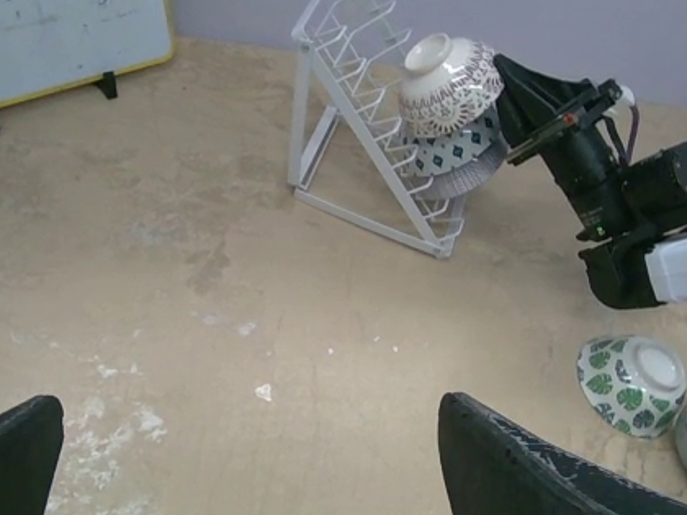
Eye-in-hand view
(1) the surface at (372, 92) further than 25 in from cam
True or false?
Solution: True
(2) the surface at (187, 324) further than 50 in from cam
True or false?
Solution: False
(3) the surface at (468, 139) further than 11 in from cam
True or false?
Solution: True
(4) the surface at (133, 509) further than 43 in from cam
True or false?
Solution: False
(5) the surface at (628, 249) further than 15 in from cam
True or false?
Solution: True
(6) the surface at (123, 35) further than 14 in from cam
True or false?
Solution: True
